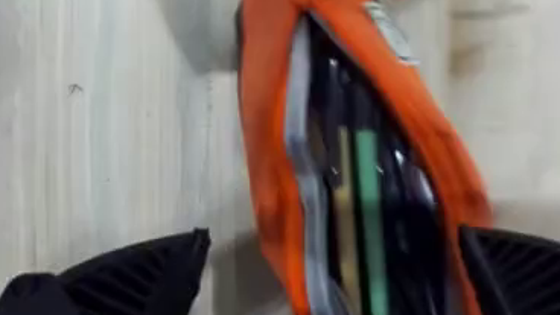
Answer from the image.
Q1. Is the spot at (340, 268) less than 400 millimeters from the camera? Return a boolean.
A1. True

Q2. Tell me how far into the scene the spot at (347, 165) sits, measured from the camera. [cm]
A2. I'd estimate 24.2 centimeters.

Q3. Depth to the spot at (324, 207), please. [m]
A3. The camera is 0.244 meters from the spot at (324, 207).

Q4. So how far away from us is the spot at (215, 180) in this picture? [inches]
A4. 13.2 inches, roughly.

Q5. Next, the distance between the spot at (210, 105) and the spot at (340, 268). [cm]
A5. My estimate is 13.4 centimeters.

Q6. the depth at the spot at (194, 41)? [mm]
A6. I'd say 339 millimeters.

